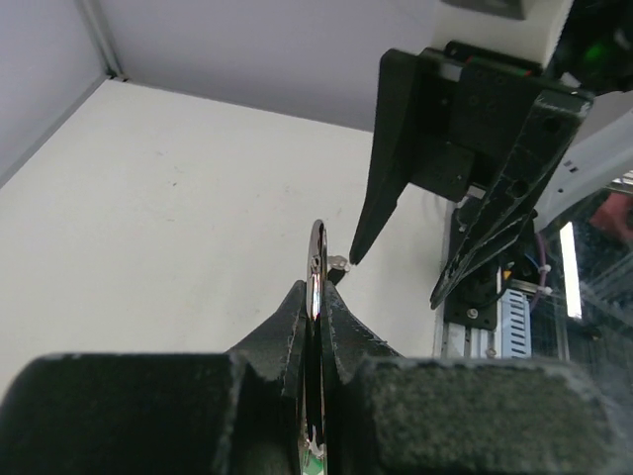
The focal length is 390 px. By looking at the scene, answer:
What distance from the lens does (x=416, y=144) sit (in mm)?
245

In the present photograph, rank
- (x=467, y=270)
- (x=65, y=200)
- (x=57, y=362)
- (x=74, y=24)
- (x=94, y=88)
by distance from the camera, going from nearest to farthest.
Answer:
(x=57, y=362) < (x=467, y=270) < (x=65, y=200) < (x=74, y=24) < (x=94, y=88)

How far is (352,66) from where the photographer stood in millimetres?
691

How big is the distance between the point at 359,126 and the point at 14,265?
0.630 meters

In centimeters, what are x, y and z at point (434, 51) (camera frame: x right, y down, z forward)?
(6.2, -10.0, 20.3)

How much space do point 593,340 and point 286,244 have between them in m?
0.446

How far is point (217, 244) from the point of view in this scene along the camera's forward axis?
1.883 ft

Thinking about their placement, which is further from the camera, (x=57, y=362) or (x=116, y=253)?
(x=116, y=253)

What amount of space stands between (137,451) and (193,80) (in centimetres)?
88.8

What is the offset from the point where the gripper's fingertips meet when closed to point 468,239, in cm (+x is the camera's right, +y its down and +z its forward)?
(8.2, -1.9, 6.1)

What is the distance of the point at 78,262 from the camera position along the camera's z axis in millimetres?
548

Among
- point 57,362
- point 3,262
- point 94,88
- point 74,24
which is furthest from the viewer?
point 94,88

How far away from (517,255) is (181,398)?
63.1cm

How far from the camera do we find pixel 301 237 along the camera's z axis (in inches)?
23.19

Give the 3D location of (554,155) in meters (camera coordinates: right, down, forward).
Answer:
(0.111, -0.040, 0.180)

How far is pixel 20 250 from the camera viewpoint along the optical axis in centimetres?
55.4

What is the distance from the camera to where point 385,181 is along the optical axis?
0.230 meters

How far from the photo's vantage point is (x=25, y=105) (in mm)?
657

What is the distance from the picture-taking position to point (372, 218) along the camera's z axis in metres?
0.238

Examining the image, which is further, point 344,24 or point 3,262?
point 344,24

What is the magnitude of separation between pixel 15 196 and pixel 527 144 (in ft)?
2.359

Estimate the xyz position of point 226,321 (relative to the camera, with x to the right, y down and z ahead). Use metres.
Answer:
(-0.120, 0.105, 0.510)

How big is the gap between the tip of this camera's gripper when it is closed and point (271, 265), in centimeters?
41.5

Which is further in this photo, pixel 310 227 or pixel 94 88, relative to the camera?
pixel 94 88

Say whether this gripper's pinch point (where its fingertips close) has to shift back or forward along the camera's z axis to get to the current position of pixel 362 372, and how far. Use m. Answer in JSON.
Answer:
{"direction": "back", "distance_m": 0.115}

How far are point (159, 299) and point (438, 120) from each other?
0.437 m

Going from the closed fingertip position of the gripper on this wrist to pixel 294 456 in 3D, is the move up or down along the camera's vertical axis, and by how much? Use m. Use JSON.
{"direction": "down", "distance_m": 0.022}
